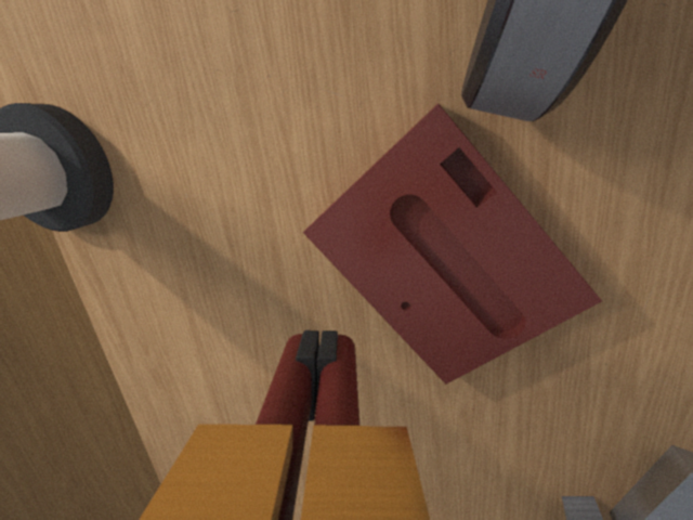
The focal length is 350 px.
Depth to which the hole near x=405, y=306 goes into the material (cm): 0.4
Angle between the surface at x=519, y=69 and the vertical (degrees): 47
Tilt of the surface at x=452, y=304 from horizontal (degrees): 0
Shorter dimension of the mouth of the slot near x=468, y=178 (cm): 1.3
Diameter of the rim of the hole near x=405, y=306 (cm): 0.6
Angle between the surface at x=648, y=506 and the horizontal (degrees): 89
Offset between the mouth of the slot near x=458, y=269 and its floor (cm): 0.9
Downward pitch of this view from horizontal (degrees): 64
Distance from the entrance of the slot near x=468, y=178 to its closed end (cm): 1.5
